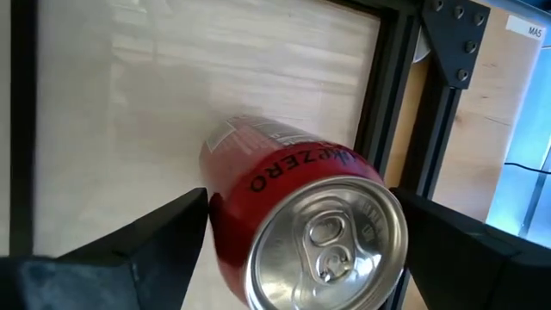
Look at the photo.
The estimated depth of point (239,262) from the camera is 3.1 inches.
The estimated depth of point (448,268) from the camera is 3.0 inches.
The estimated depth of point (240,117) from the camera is 7.1 inches.
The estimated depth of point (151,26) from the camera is 6.4 inches.
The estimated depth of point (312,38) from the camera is 7.5 inches.
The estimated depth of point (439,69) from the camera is 8.2 inches.
